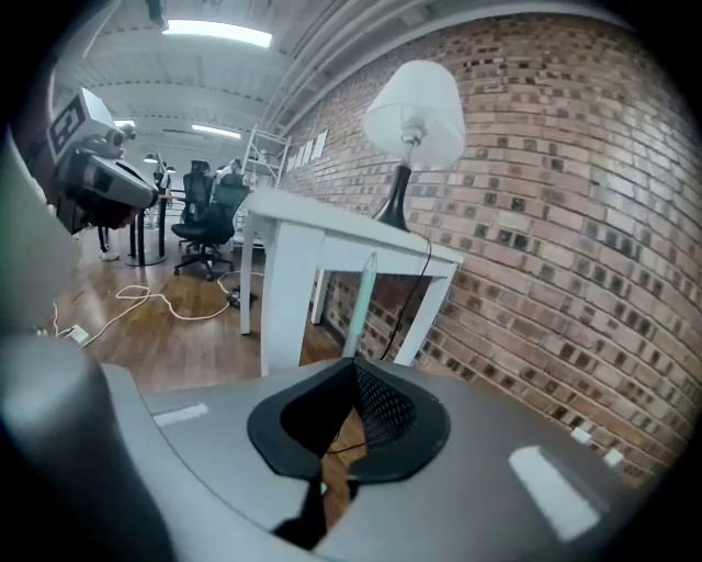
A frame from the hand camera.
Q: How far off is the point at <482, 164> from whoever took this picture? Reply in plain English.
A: Approximately 449 mm.
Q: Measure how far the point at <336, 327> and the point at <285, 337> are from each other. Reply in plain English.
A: It comes to 933 mm.
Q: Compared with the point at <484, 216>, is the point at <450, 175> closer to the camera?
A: no
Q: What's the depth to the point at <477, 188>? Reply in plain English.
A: It's about 475 mm away.
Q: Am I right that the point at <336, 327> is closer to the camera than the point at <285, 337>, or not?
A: no
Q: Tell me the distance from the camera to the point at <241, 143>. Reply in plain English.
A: The depth is 3182 mm.
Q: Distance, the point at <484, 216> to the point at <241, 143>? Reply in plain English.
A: Estimated: 5436 mm.
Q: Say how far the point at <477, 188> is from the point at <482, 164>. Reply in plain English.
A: My estimate is 102 mm.
